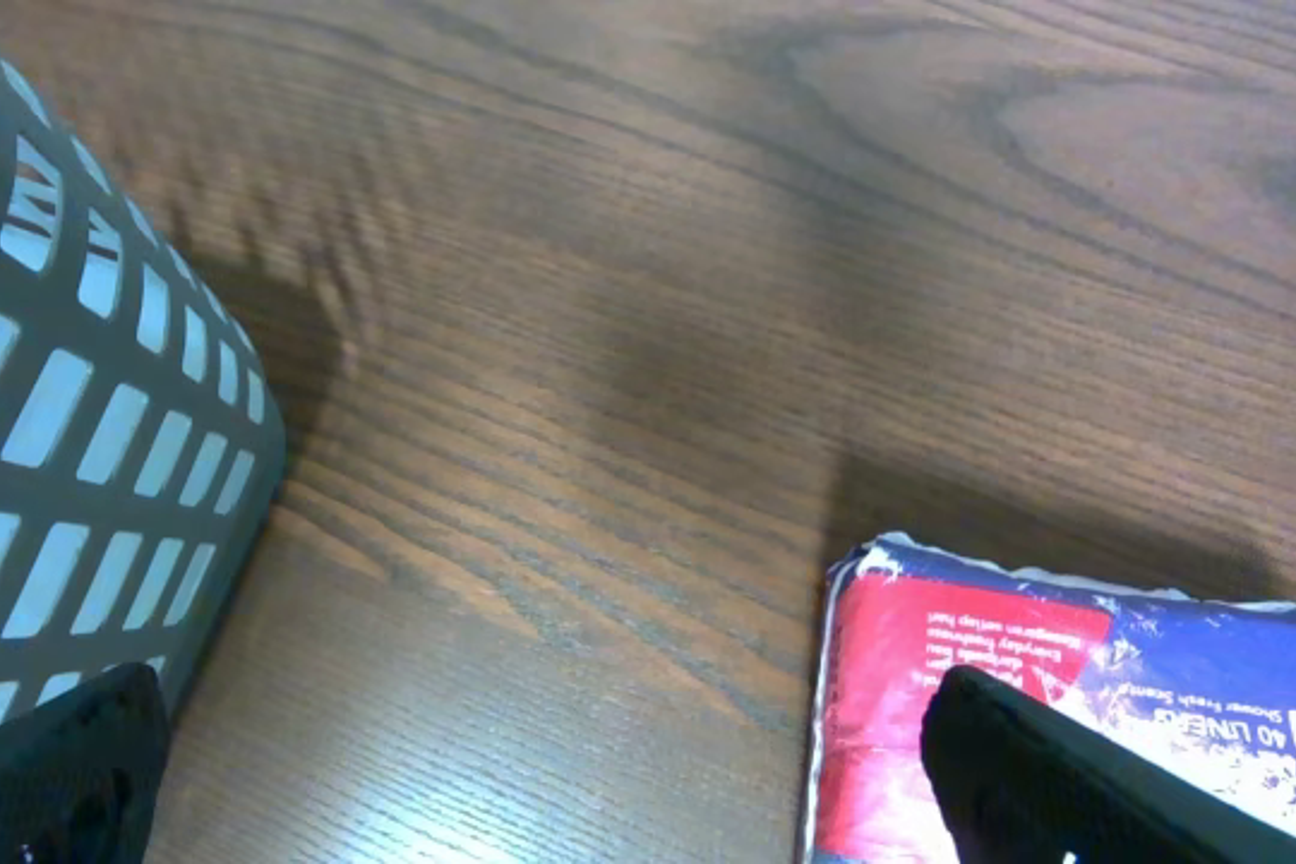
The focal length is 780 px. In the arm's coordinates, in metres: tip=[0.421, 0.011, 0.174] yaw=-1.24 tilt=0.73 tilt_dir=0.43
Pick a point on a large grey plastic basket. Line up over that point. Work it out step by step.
Large grey plastic basket: pixel (27, 421)
Going straight down, the gripper lands at: (581, 670)
Offset right in the image ≈ -0.103 m
Offset up in the image ≈ 0.049 m
Image right, in the arm's axes = (cos(yaw), sin(yaw)) = (cos(-1.24), sin(-1.24)) = (0.325, -0.946)
Image up, in the arm's axes = (-sin(yaw), cos(yaw)) = (0.946, 0.325)
Move = offset right * image right + offset up * image up = -0.103 * (0.325, -0.946) + 0.049 * (0.946, 0.325) = (0.013, 0.113) m
Goal = tip + move = (0.421, 0.011) + (0.013, 0.113) = (0.434, 0.124) m
Distance to move = sqrt(0.013^2 + 0.113^2) = 0.114 m
Lined up before moving (within 0.02 m)? 0.114 >= 0.02, so no
